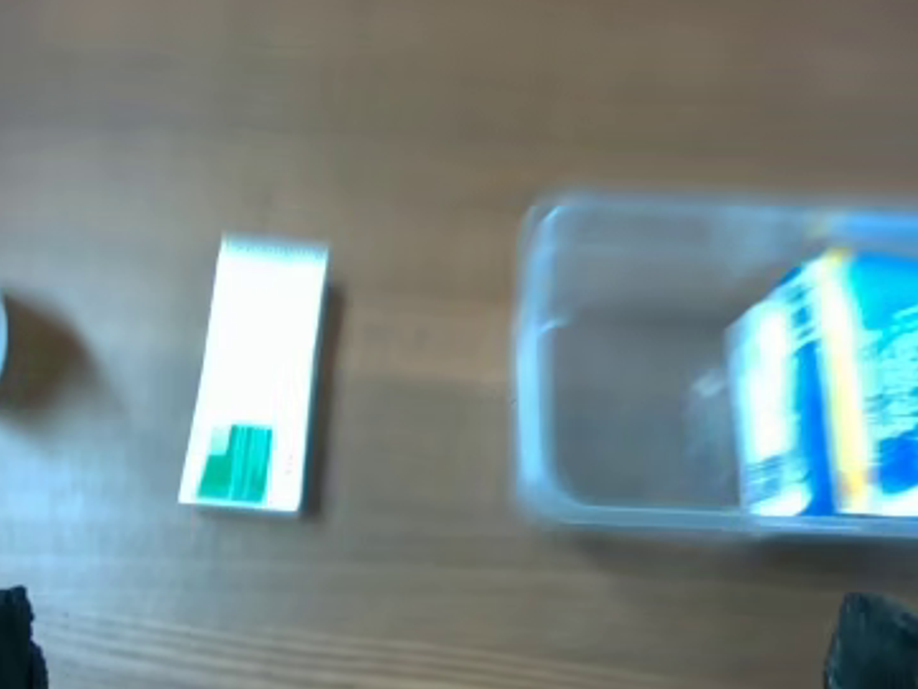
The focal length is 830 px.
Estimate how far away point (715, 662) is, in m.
0.368
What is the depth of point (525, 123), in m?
0.462
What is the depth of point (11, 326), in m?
0.402
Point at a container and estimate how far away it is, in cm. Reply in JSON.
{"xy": [647, 265], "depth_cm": 38.0}
